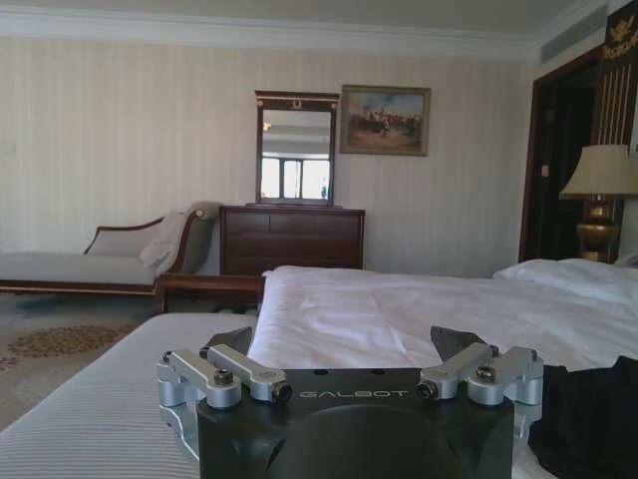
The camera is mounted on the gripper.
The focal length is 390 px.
> Checking: how far is the surface at (254,137) from my camera right now (feet)? Just the number.
11.4
> Checking: how far is the surface at (102,458) from my camera right now (feet)? Just the number.
2.2
> Checking: how far is the surface at (497,191) from my camera right now (feet)? Just the number.
11.8
> Checking: how far is the surface at (346,96) from my camera right now (feet)? Just the number.
11.3
> Checking: how far is the surface at (452,310) from my camera right now (feet)? Just the number.
3.5
> Checking: how far is the surface at (415,253) from my camera right now (feet)? Just the number.
11.9
> Could you tell me how far apart the surface at (415,253) and the surface at (346,96) really are (feet)? Just the number.
5.1
